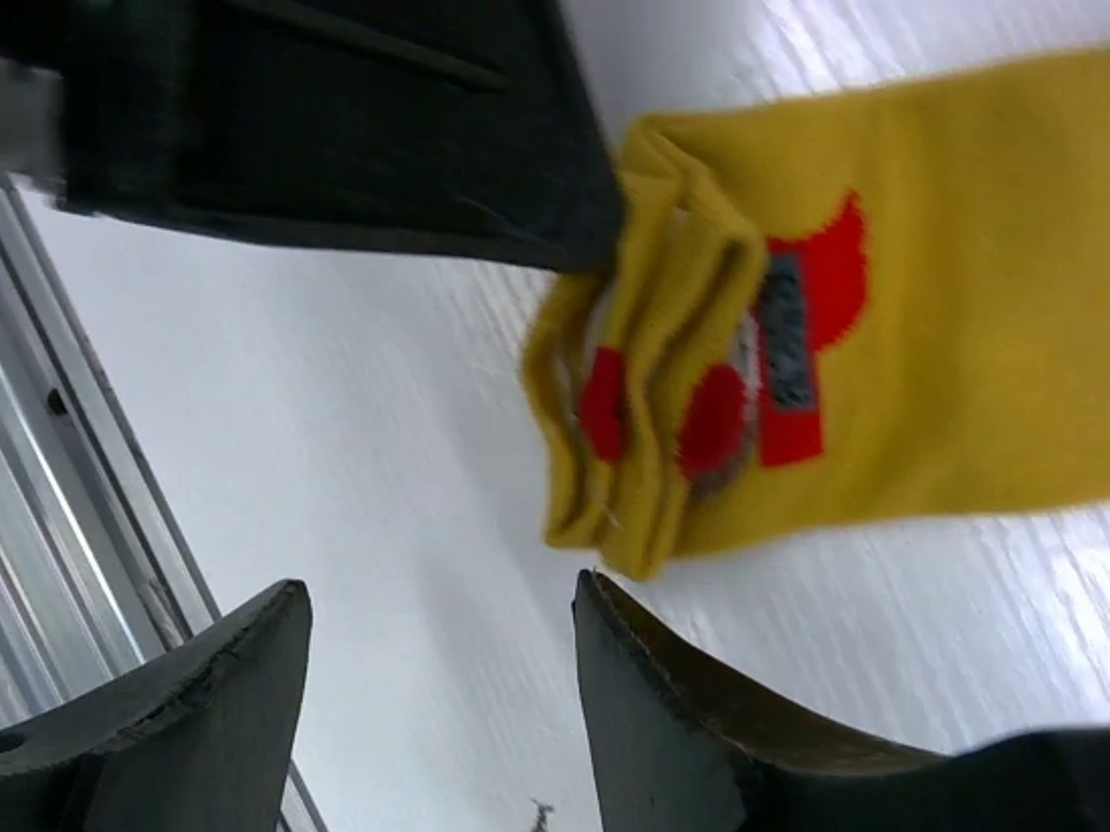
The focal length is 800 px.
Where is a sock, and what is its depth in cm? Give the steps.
Location: (911, 364)
Edge pixels: (821, 97), (883, 518)
Apparent size = sqrt((883 - 821)^2 + (518 - 97)^2) = 426 px
Physical size ≈ 7.9 cm
Distance = focal length * physical size / apparent size = 800 * 7.9 / 426 = 14.8 cm
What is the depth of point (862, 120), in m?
0.14
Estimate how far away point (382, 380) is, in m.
0.20
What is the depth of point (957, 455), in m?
0.15
